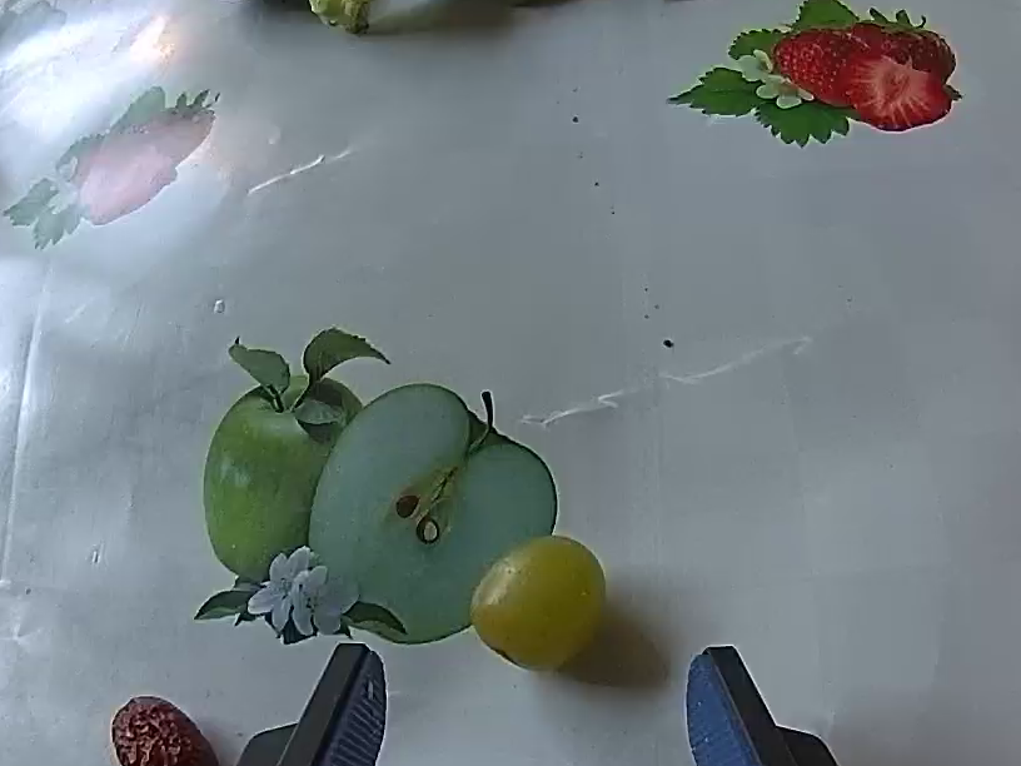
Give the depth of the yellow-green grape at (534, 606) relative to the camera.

I'd say 14.0 centimetres.

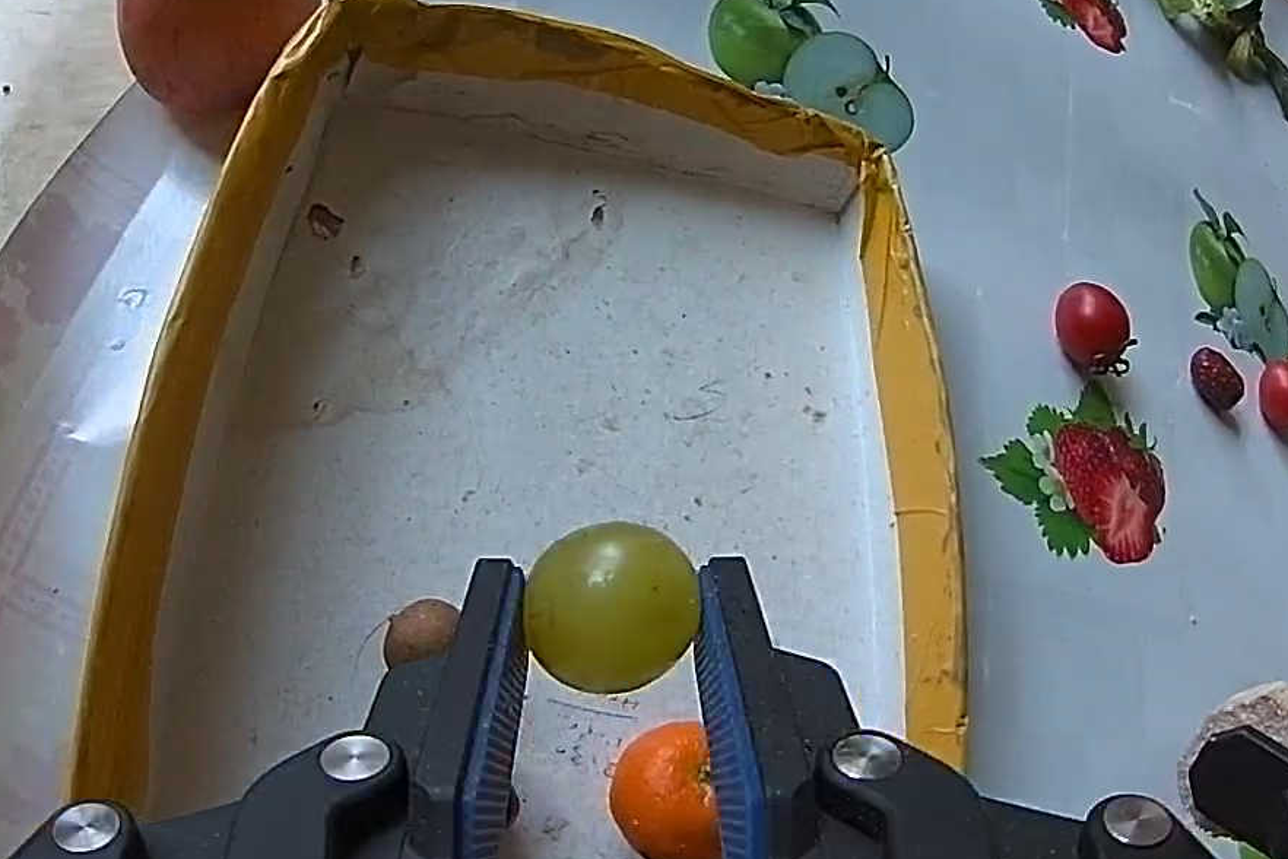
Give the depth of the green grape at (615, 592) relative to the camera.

I'd say 10.7 centimetres.

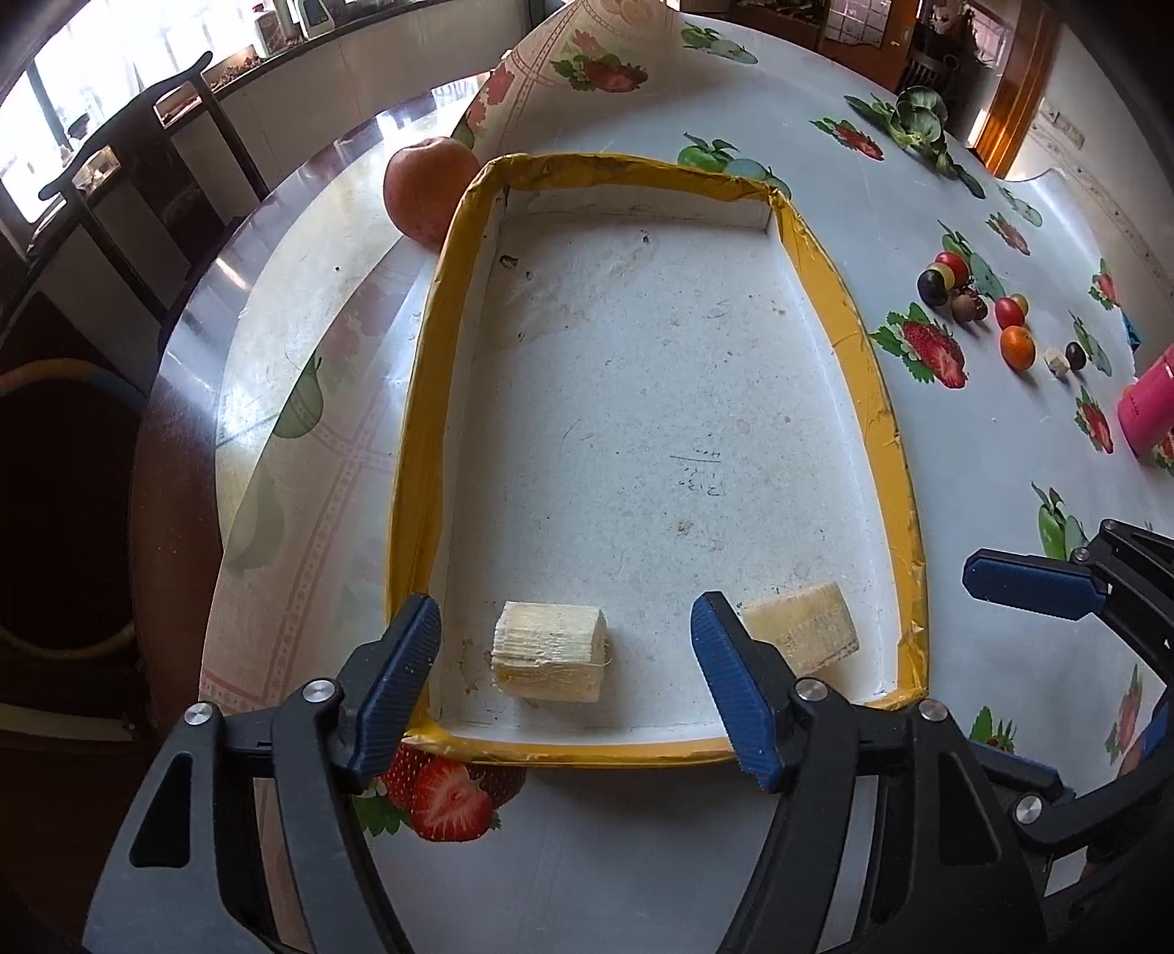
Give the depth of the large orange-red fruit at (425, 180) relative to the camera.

I'd say 21.7 centimetres.

